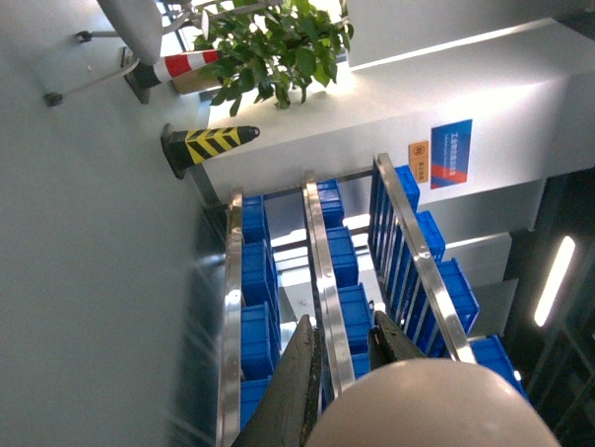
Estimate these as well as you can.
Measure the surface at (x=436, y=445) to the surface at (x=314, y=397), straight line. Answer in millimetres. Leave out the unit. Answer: 27
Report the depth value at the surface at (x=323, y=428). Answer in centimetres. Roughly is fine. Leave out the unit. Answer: 7
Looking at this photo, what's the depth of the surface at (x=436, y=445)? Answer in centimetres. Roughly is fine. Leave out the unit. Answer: 6
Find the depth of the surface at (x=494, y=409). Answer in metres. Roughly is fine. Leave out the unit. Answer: 0.07
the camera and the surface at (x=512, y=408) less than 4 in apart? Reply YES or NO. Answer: YES
